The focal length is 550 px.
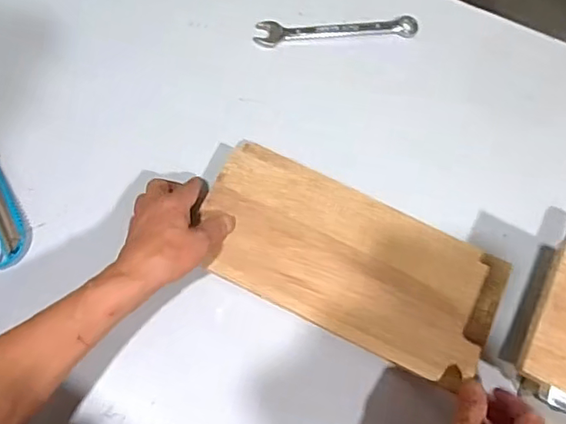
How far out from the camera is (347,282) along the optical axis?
1.807 feet

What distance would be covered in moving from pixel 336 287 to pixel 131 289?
8.02 inches

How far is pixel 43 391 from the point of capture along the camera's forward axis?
41.2cm

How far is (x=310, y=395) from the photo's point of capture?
55.5 centimetres

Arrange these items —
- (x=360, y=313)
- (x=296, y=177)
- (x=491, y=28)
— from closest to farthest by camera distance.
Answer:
(x=360, y=313) → (x=296, y=177) → (x=491, y=28)

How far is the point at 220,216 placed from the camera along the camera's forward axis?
55.4cm

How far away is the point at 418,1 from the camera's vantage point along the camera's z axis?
0.723 metres

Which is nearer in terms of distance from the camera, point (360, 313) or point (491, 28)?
point (360, 313)

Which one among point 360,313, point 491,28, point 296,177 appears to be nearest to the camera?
point 360,313

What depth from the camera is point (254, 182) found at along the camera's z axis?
584 millimetres

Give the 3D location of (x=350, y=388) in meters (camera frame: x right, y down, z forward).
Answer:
(0.063, 0.178, 0.560)

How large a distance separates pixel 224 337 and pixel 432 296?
20.9 centimetres

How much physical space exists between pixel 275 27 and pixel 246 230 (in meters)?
0.271

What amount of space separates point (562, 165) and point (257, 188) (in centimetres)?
36.2

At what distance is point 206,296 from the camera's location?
0.563m

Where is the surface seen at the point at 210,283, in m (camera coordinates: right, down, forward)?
(-0.079, 0.076, 0.567)

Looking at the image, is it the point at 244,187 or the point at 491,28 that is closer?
the point at 244,187

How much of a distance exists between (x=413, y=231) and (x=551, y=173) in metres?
0.217

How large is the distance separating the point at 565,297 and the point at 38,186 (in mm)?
534

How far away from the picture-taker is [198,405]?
535 millimetres

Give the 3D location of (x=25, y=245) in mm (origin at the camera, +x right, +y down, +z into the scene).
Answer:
(-277, 36, 558)

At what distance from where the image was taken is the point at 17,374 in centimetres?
39.5

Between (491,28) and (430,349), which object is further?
(491,28)
